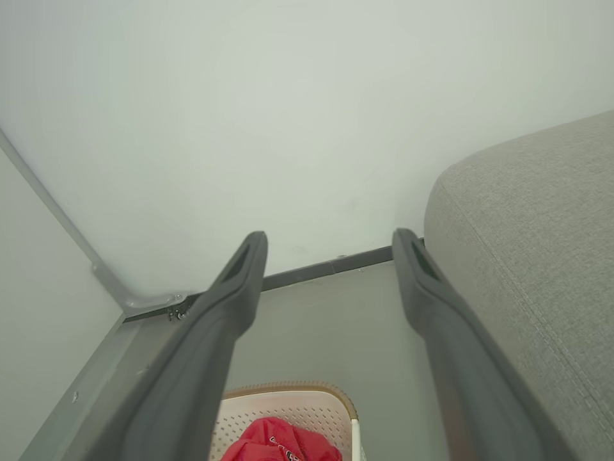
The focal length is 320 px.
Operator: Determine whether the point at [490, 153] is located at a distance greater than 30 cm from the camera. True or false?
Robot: true
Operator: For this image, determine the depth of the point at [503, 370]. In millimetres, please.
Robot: About 61 mm.
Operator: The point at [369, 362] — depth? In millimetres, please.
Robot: It's roughly 654 mm from the lens.
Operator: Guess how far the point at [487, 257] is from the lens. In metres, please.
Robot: It's roughly 0.315 m from the lens.
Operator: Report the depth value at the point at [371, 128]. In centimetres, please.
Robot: 70.4 cm from the camera.
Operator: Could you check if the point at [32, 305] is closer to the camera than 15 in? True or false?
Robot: false
